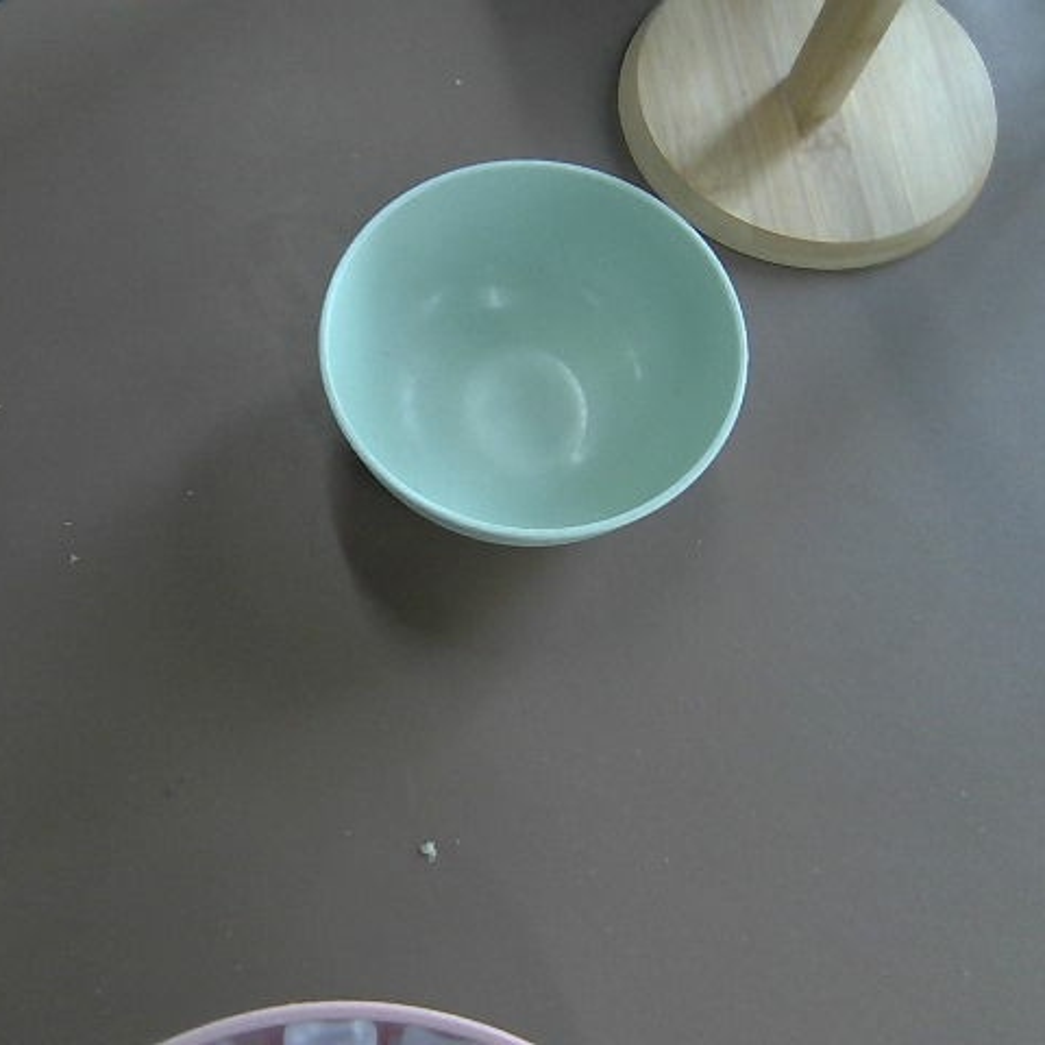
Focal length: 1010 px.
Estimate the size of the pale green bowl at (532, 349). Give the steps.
Actual span ≈ 13.3 cm
Opposite edges: (318, 353), (747, 353)
Apparent span = 747 - 318 = 429 px
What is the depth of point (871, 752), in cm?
33.0
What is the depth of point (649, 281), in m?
0.34
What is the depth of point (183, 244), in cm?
39.3
